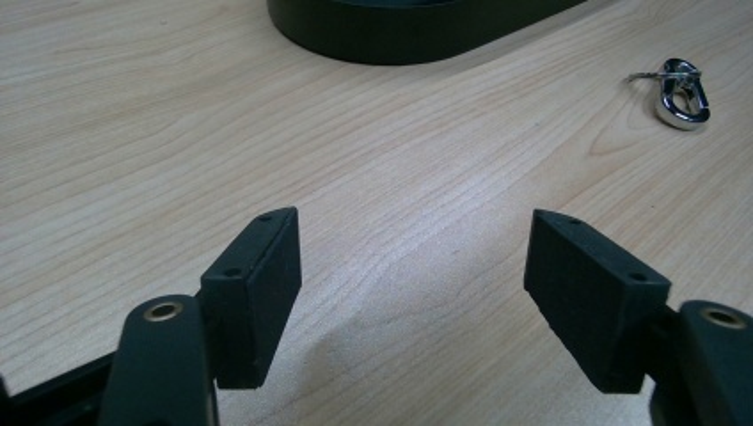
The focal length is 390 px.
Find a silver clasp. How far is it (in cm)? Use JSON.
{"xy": [679, 86], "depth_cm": 19.0}
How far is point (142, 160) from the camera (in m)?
0.16
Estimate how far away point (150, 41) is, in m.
0.22
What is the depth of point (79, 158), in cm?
16.3
